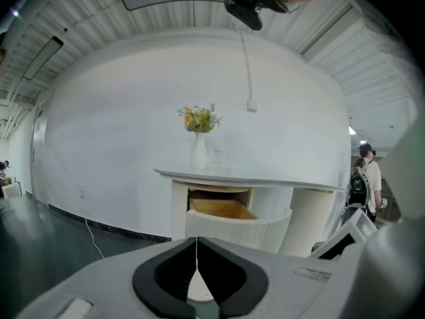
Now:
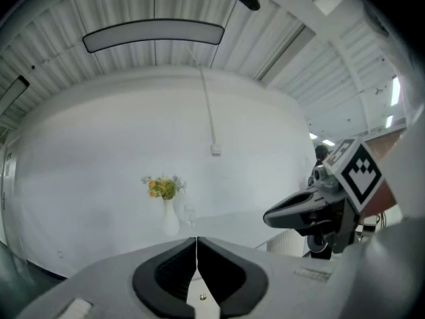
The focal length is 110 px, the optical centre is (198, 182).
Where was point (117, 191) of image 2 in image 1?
[148, 132]
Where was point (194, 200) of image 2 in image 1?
[223, 150]
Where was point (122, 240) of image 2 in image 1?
[145, 180]
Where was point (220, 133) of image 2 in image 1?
[257, 92]
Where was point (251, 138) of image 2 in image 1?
[289, 104]
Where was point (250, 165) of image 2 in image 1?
[285, 130]
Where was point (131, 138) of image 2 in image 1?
[168, 85]
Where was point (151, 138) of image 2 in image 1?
[187, 86]
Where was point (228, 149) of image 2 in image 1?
[264, 109]
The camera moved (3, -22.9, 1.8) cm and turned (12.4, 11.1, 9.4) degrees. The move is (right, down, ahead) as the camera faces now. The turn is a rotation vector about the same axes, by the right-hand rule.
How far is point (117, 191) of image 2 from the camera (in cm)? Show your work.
Match in image 1: (148, 132)
Lens distortion: too large to triangulate
Estimated depth ≈ 78.6 cm
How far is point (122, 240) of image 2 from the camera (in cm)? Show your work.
Match in image 1: (145, 180)
Lens distortion: too large to triangulate
Estimated depth ≈ 74.9 cm
